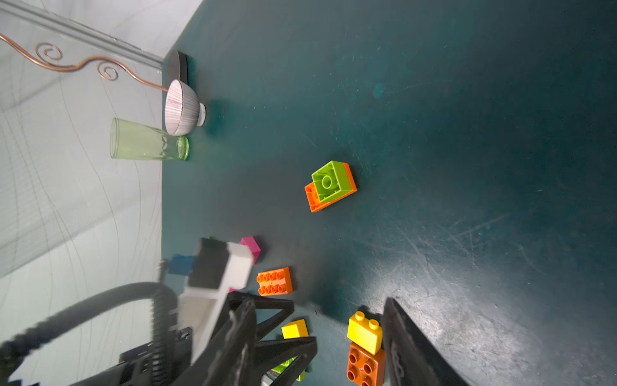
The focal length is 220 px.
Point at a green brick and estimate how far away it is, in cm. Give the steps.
Location: (331, 180)
Opposite edges: (325, 164), (336, 198)
Span in the image = √((336 − 325)² + (198 − 164)²) = 36 px
Actual span ≈ 3.6 cm
Depth = focal length × actual span / span in the image = 220 × 3.6 / 36 = 22.0 cm
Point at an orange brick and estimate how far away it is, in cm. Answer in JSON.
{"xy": [275, 280], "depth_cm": 31.4}
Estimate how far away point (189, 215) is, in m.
0.547
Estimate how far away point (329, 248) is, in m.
0.264
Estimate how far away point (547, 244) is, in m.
0.148
